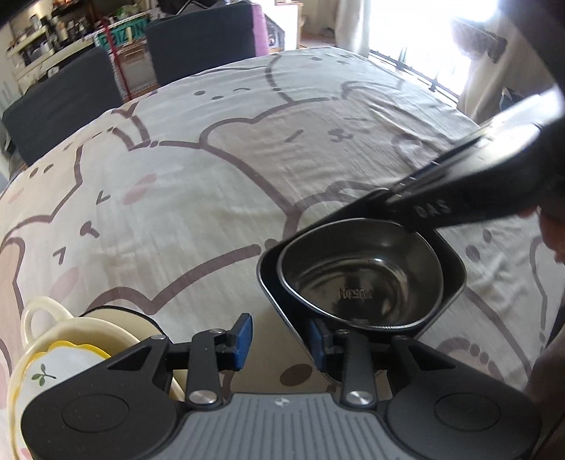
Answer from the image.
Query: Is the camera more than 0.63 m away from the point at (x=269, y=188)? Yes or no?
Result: no
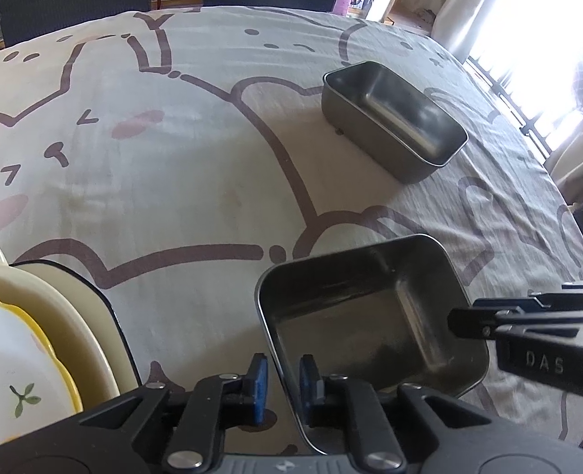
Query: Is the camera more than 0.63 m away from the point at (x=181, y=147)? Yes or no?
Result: no
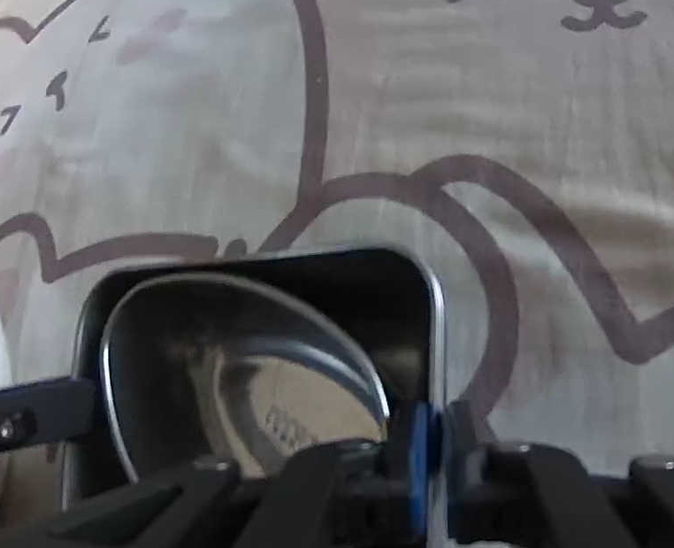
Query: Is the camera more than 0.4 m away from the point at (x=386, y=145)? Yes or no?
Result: no
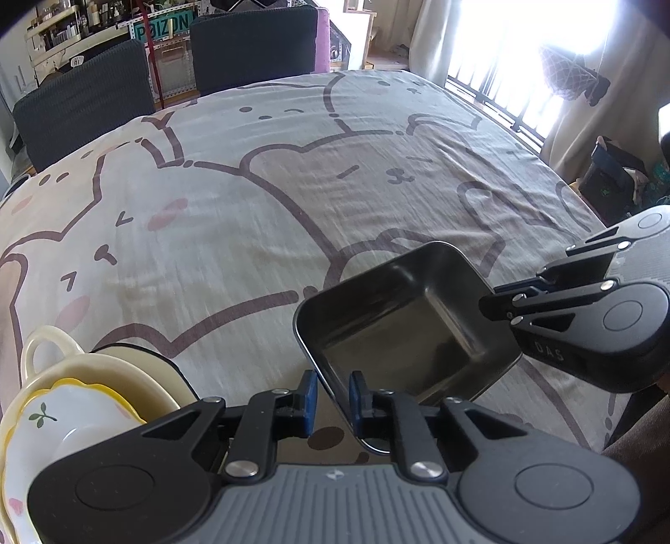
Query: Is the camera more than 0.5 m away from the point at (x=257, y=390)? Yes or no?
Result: no
